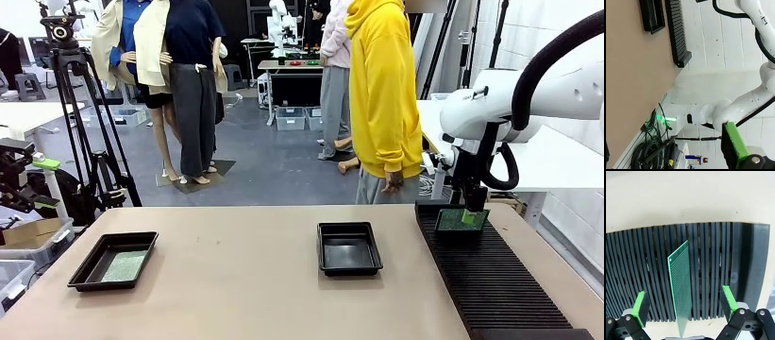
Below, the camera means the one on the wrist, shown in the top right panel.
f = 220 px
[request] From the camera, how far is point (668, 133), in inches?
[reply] Its depth is about 46.1 in.
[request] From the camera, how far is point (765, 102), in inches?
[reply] Its depth is about 37.0 in.
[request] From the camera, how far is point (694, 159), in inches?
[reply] Its depth is about 54.9 in.
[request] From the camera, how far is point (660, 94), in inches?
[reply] Its depth is about 31.2 in.
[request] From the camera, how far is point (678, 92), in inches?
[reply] Its depth is about 91.2 in.
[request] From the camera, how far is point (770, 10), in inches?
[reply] Its depth is about 73.6 in.
